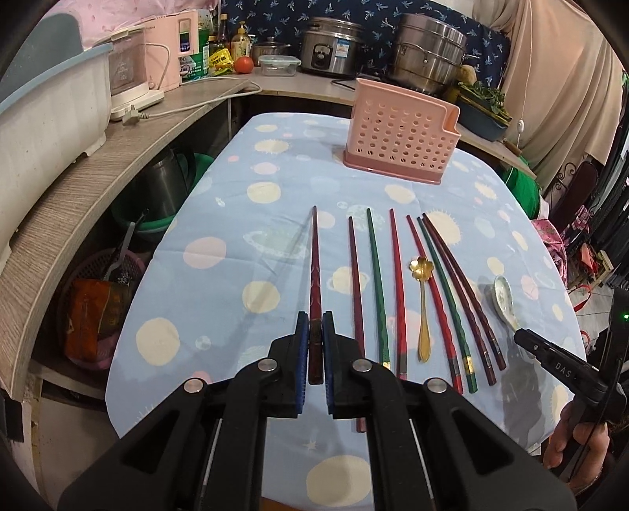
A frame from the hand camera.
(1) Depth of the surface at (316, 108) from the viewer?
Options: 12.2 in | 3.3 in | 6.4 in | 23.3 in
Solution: 23.3 in
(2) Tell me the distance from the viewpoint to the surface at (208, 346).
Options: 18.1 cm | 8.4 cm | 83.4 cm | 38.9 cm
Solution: 18.1 cm
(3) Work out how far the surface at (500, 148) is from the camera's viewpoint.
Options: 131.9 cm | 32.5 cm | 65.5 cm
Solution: 65.5 cm
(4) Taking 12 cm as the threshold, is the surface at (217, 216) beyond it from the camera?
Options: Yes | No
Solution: Yes
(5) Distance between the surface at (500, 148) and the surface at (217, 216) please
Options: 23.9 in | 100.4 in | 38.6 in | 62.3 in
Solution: 38.6 in
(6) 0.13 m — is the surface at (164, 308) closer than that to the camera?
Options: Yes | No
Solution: No
